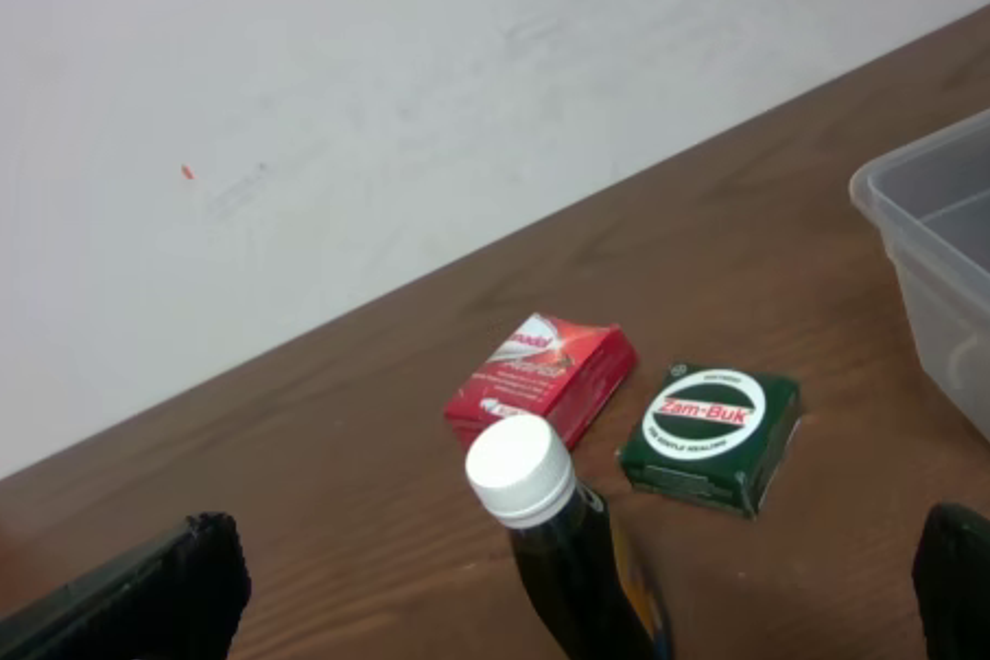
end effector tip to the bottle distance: 5.6 inches
